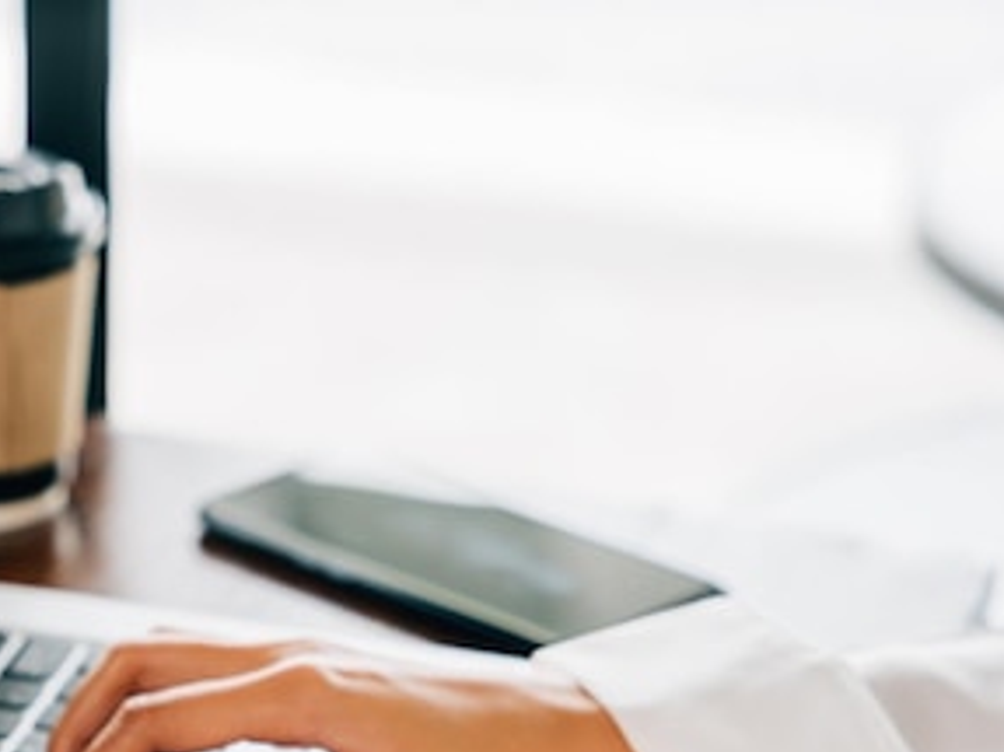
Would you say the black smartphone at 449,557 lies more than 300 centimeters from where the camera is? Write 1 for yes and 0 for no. 0
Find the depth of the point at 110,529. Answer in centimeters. 131 centimeters
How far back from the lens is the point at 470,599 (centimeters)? 123 centimeters
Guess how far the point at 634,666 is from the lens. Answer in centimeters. 115 centimeters
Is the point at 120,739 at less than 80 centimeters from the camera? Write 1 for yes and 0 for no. 0
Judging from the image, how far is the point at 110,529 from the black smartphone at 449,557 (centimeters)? 12 centimeters
